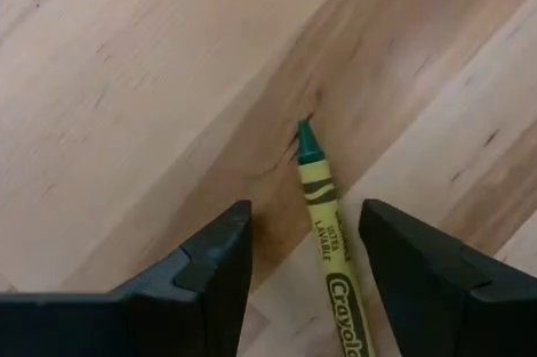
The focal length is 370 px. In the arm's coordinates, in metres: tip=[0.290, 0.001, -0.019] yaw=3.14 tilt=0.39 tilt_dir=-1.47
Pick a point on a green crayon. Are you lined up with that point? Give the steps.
Green crayon: at (326, 236)
Spot straight below the gripper: (314, 219)
Gap right in the image: about 0.003 m
Gap up in the image: about -0.003 m
Image right, in the arm's axes = (cos(yaw), sin(yaw)) = (cos(3.14), sin(3.14)) = (-1.000, 0.002)
Image up, in the arm's axes = (-sin(yaw), cos(yaw)) = (-0.002, -1.000)
Move = gap right * image right + gap up * image up = 0.003 * (-1.000, 0.002) + (-0.003) * (-0.002, -1.000) = (-0.003, 0.003) m
Goal = tip + move = (0.290, 0.001) + (-0.003, 0.003) = (0.287, 0.004) m
Distance to move = sqrt((-0.003)^2 + 0.003^2) = 0.004 m
Lined up (within 0.02 m)? 0.004 < 0.02, so yes
